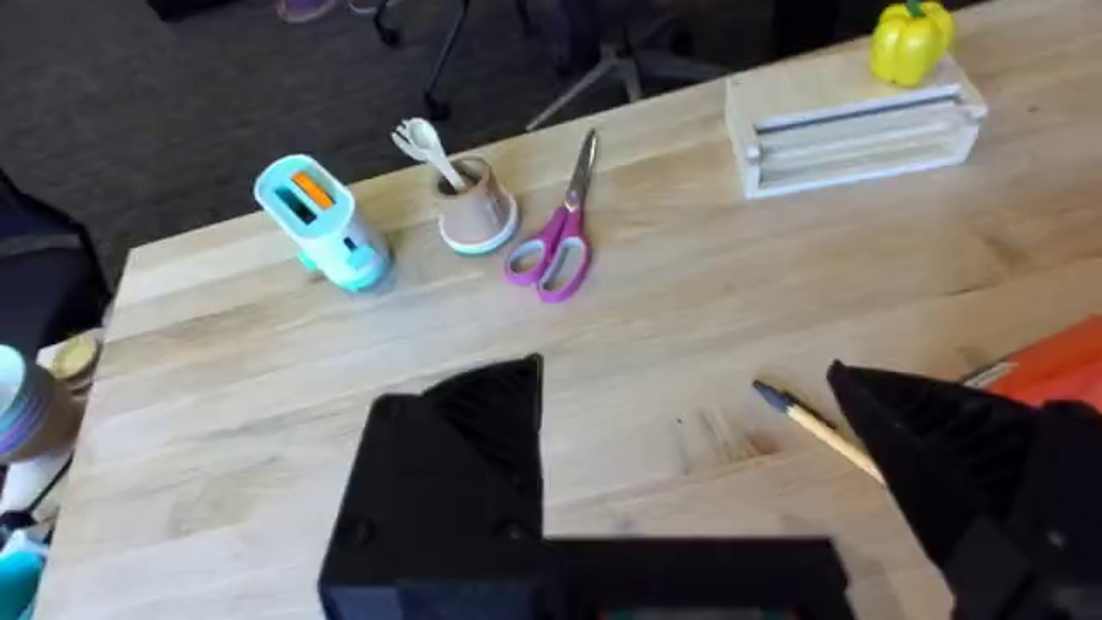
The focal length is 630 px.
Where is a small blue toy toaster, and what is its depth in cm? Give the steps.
Location: (322, 219)
Edges: (277, 160), (371, 288)
Size in the image = sqrt((371 - 277)^2 + (288 - 160)^2) = 159 px
Physical size ≈ 14.9 cm
Depth = focal length * physical size / size in the image = 630 * 14.9 / 159 = 59.0 cm
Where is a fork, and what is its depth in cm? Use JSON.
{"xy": [424, 143], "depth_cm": 55.0}
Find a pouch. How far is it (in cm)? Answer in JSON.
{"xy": [1051, 372], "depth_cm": 35.8}
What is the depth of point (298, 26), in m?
2.461
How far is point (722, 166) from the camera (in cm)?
56.9
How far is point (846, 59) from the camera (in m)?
0.539
